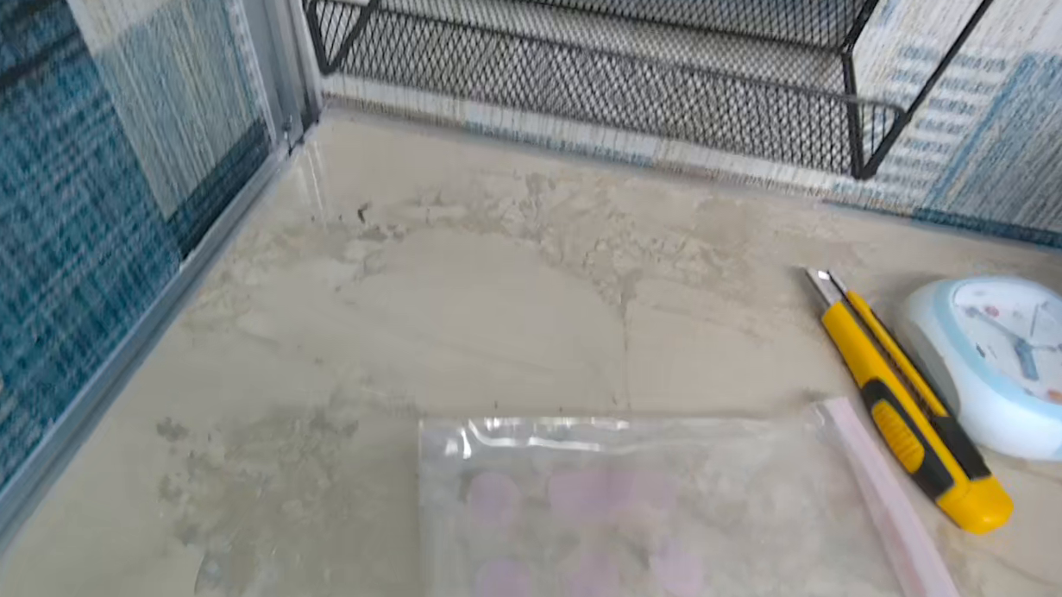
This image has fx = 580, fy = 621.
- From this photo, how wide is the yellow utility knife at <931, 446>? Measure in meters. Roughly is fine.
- Something like 0.03 m.
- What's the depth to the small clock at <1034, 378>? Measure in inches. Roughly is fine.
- It's 12 in away.
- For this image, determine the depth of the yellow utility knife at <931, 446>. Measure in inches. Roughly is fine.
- 11 in from the camera.
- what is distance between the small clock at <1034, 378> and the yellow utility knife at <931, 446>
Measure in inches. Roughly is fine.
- Just about 3 in.
